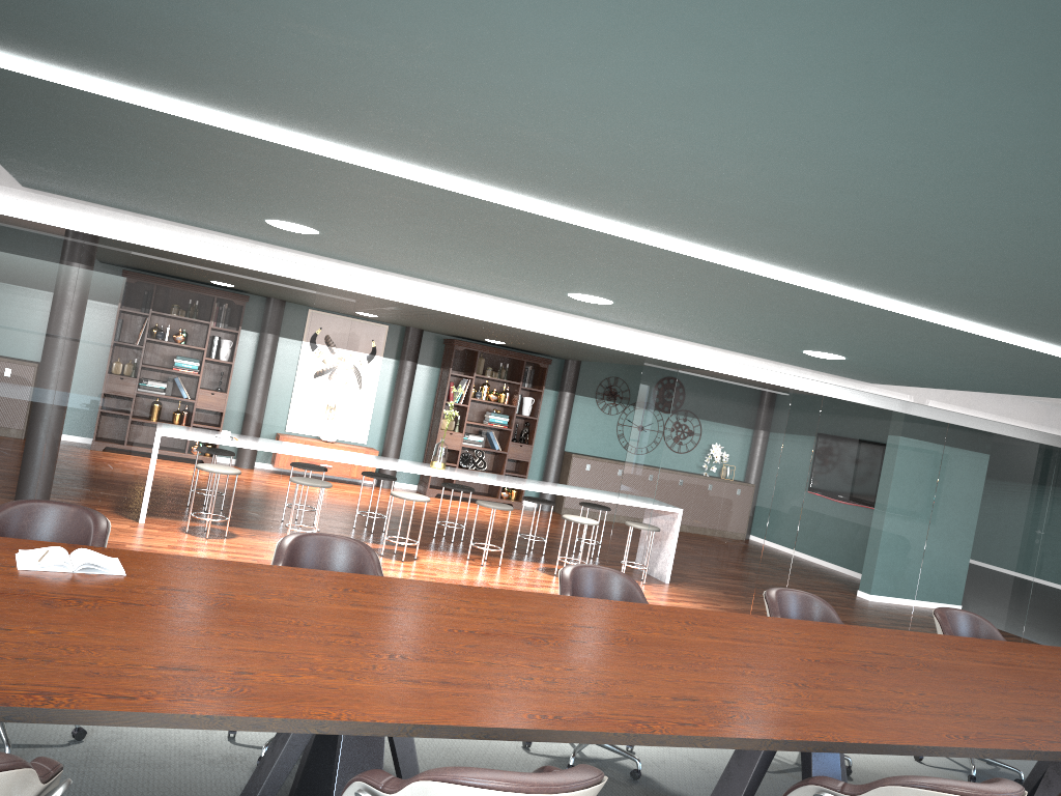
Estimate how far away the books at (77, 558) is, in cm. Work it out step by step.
Edges: (15, 557), (120, 563)
True size: about 31.3 cm
Size in the image = sqrt((120 - 15)^2 + (563 - 557)^2) = 105 px
Focal length: about 920 px
Depth = focal length * true size / size in the image = 920 * 31.3 / 105 = 274.2 cm
